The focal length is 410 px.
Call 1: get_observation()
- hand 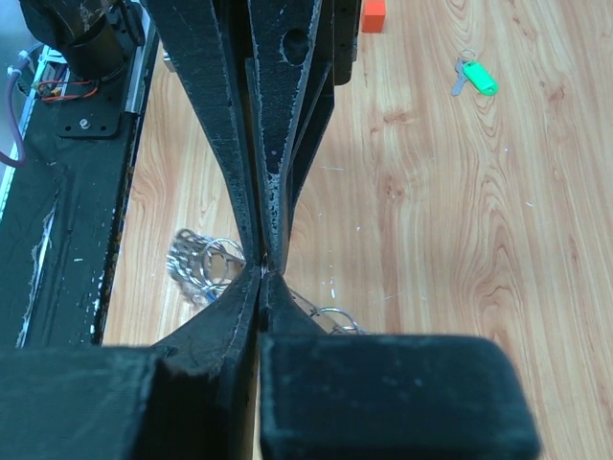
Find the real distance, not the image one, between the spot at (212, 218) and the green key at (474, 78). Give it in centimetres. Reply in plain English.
roughly 33.5 cm
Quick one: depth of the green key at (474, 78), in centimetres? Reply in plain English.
I'd say 47.7 cm.
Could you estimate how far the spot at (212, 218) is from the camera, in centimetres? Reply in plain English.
Close to 41.1 cm.
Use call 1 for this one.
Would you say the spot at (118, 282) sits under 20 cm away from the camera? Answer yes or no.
no
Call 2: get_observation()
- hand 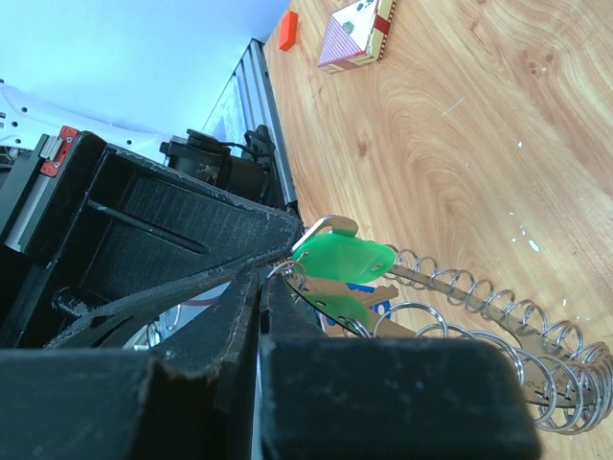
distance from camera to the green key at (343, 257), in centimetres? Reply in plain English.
It's 16.0 cm away.
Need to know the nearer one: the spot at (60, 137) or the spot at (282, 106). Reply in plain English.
Closer: the spot at (60, 137)
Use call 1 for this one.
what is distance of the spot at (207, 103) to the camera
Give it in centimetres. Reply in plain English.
11.9 cm.
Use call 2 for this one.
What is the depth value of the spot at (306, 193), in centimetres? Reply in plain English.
Somewhere near 49.5 cm.
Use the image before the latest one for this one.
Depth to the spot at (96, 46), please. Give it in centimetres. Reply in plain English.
Close to 41.7 cm.
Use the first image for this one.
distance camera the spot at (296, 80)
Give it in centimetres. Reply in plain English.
Estimated at 11.5 cm.
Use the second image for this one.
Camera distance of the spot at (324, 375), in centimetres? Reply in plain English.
Estimated at 3.3 cm.
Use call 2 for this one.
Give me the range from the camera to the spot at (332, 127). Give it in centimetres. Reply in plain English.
I'd estimate 47.4 cm.
